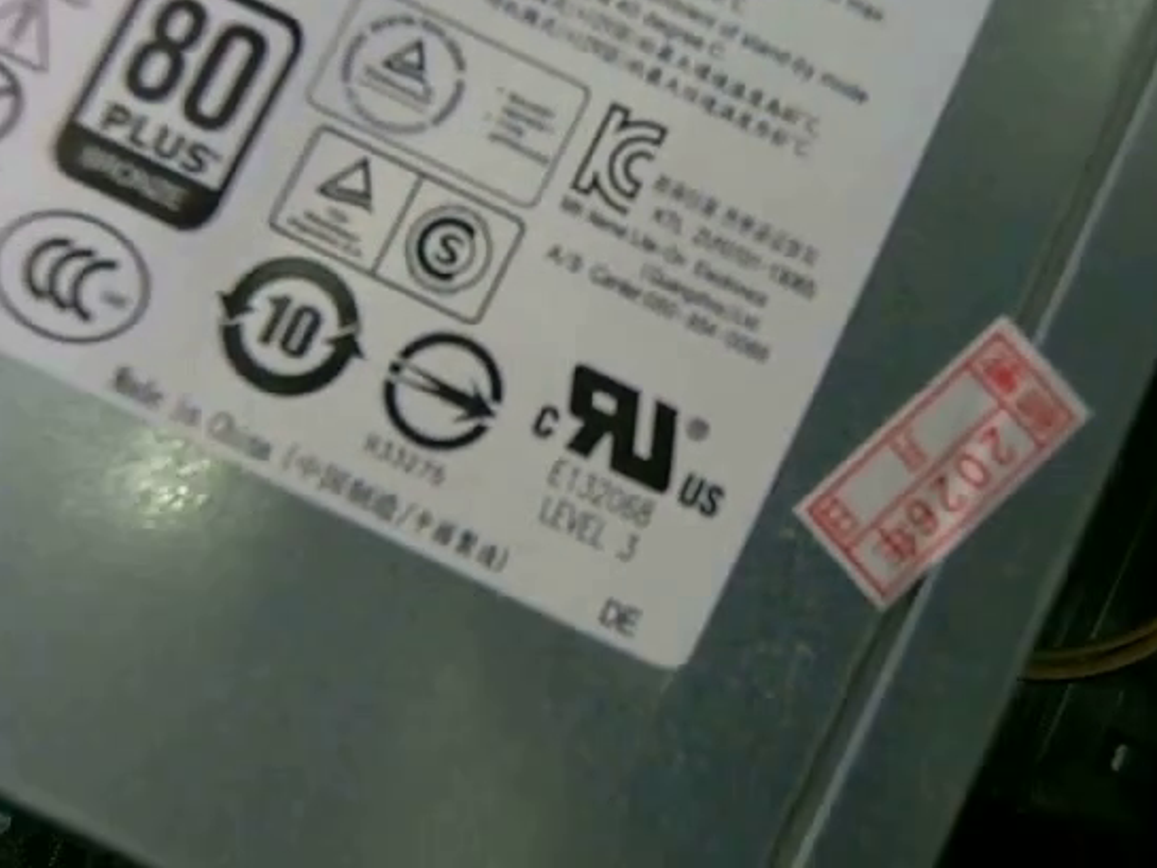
Relative to the camera, the label @ (998, 412) sits at a depth of 4 cm.
